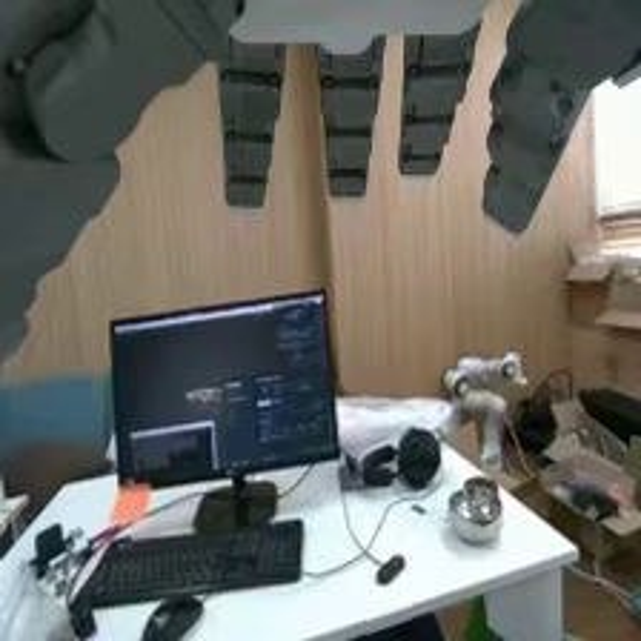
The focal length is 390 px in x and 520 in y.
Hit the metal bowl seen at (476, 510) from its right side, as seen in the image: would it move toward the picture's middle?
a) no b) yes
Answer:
b
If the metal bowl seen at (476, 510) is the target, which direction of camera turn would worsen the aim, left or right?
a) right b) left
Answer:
b
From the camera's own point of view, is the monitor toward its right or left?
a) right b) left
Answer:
b
